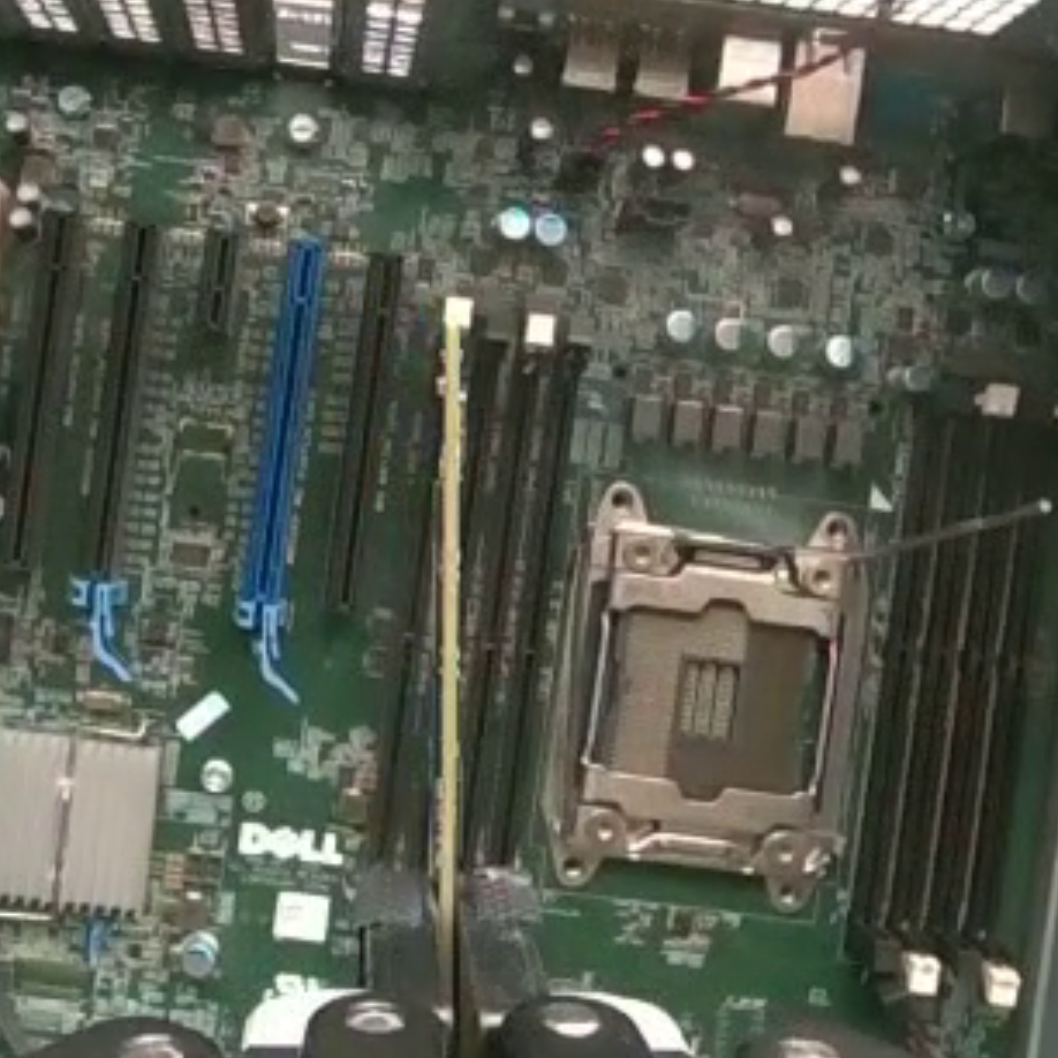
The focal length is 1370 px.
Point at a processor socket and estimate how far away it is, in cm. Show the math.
Position in the image: (707, 686)
Endpoints: (687, 865), (725, 539)
Size in the image = √((725 − 687)² + (865 − 539)²) = 328 px
Physical size ≈ 8.3 cm
Depth = focal length × physical size / size in the image = 1370 × 8.3 / 328 = 34.7 cm
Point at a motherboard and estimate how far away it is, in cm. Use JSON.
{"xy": [758, 444], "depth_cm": 34.3}
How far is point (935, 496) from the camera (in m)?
0.348
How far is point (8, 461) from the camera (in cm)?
34.5
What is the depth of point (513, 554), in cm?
34.6
